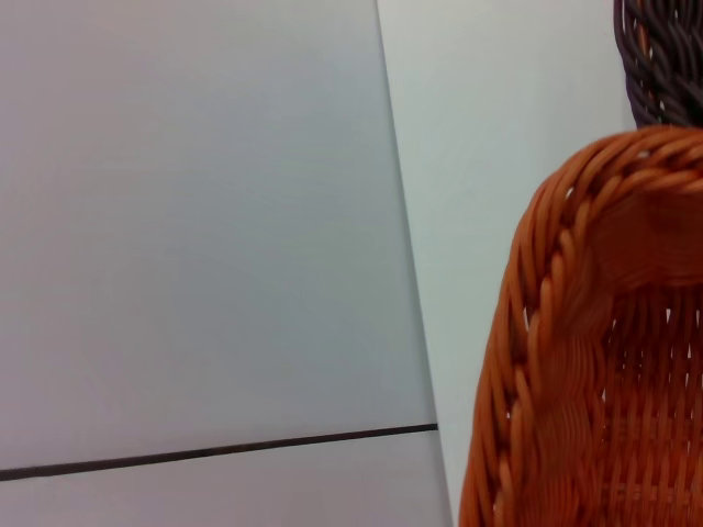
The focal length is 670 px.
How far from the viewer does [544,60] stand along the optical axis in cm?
36.9

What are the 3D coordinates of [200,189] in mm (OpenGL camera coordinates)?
(-74, 40, -347)

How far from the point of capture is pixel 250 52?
392 millimetres

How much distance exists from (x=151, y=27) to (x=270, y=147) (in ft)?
0.288

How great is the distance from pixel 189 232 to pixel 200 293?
0.032m

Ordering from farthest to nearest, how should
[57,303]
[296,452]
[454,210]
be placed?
1. [454,210]
2. [296,452]
3. [57,303]

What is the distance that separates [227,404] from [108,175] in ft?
0.404

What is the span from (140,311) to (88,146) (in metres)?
0.080

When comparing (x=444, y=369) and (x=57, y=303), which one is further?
(x=444, y=369)

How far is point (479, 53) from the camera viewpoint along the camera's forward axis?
0.402 meters

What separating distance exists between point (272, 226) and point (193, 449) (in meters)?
0.128

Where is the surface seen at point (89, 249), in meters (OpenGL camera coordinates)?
(-0.113, 0.007, -0.300)

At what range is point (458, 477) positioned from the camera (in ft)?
1.317

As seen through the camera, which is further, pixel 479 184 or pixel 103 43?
pixel 479 184

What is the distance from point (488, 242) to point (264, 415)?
0.536 feet

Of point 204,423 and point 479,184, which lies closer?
point 204,423

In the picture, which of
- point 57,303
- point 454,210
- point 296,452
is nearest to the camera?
point 57,303

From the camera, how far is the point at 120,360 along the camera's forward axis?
0.975 ft

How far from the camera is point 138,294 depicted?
0.310 metres

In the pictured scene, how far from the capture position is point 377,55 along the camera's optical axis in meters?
0.467

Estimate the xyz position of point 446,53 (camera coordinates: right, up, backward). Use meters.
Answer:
(0.064, 0.134, -0.421)

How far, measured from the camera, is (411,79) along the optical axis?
17.45 inches

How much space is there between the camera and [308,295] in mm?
378
